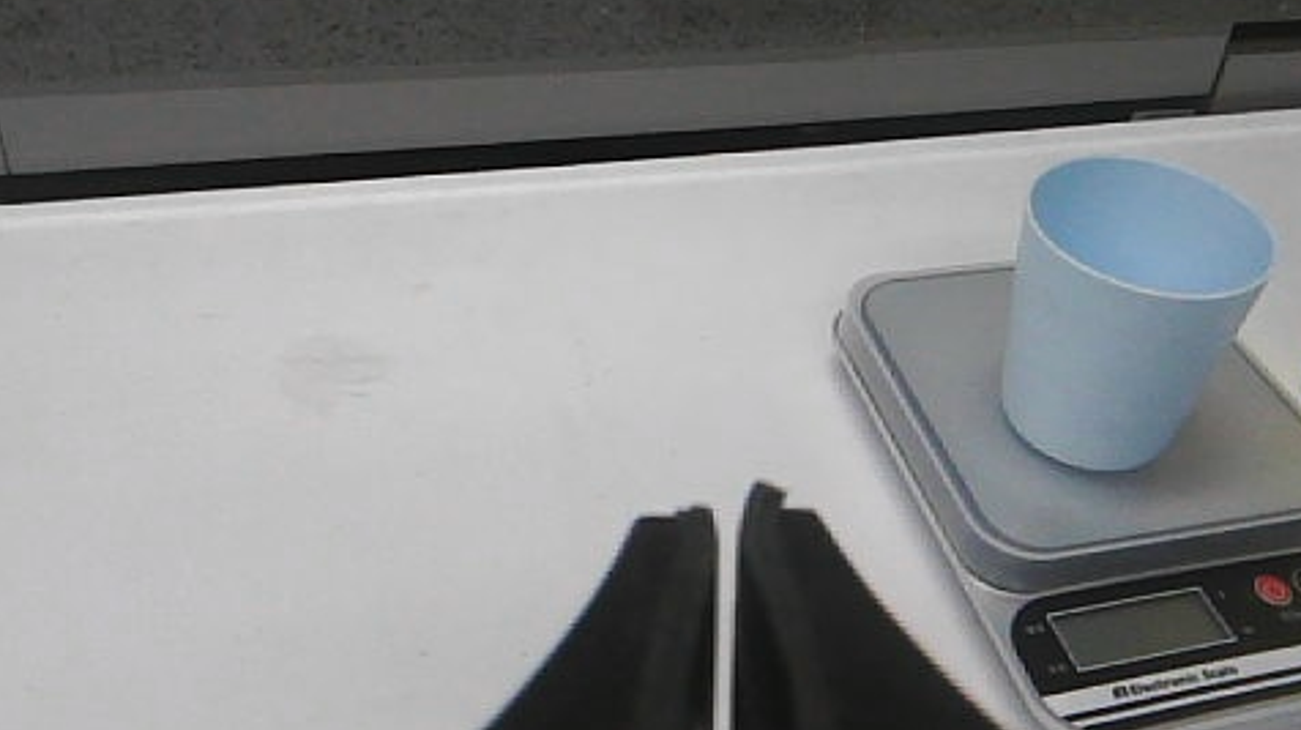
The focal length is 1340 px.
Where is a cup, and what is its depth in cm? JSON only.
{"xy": [1119, 239], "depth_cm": 44.6}
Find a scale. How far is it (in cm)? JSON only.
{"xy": [1198, 594], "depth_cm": 42.2}
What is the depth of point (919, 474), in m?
0.451
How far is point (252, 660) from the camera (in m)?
0.398
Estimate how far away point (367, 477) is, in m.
0.461
